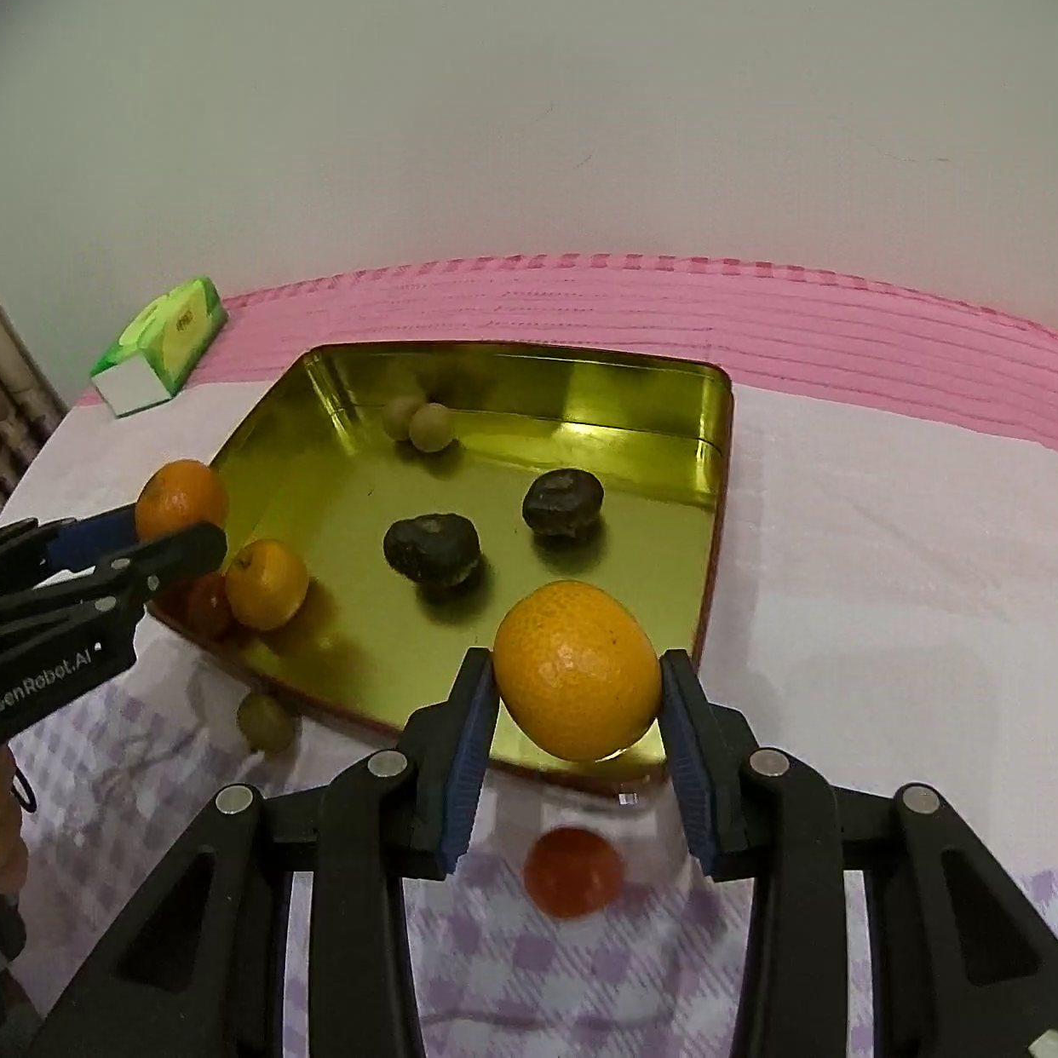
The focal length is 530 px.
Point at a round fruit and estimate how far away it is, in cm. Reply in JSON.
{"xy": [576, 667], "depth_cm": 10.3}
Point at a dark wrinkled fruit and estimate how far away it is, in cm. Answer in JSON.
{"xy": [561, 506], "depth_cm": 20.8}
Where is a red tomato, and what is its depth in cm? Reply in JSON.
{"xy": [571, 875], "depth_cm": 12.9}
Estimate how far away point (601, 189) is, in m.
0.34
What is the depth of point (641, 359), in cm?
22.4
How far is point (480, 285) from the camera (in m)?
0.38
